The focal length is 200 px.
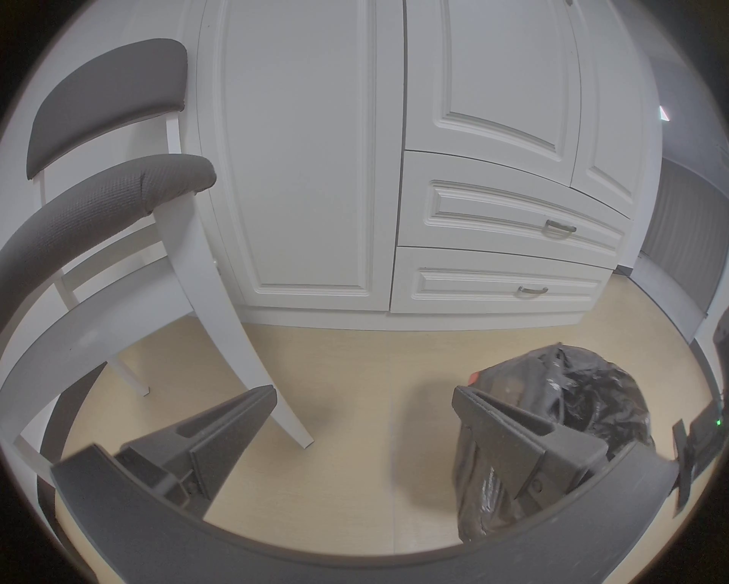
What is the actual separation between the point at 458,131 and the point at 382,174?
6.24 inches

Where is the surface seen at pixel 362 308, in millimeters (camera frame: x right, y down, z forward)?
(-7, 38, 496)

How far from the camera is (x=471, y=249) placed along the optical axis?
39.1cm

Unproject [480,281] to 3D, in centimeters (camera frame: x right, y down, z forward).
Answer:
(28.1, -2.9, 43.6)

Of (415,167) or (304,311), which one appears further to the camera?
(304,311)

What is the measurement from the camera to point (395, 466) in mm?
282

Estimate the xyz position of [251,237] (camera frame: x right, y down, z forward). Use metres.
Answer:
(-0.251, -0.124, 0.392)

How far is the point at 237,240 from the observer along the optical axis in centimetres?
39.4

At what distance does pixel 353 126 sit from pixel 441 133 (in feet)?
0.491

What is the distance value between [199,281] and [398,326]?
19.43 inches

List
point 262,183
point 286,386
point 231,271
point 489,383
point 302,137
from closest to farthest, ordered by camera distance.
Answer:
point 489,383 < point 302,137 < point 262,183 < point 286,386 < point 231,271

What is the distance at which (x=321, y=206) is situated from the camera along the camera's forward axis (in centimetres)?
35.3

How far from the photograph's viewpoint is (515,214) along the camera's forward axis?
33.3 centimetres

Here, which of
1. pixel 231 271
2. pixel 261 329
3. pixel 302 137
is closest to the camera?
pixel 302 137

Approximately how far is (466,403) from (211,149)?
0.526 meters

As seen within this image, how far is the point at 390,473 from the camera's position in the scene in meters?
0.272

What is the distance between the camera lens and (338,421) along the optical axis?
0.354 m

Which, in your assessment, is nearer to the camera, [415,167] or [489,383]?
[489,383]

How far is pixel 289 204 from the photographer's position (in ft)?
1.152

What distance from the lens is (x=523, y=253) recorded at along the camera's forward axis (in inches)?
15.08

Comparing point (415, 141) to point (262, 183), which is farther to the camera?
point (262, 183)

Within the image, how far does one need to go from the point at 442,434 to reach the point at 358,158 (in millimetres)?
543

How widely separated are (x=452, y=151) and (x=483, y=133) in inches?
2.79
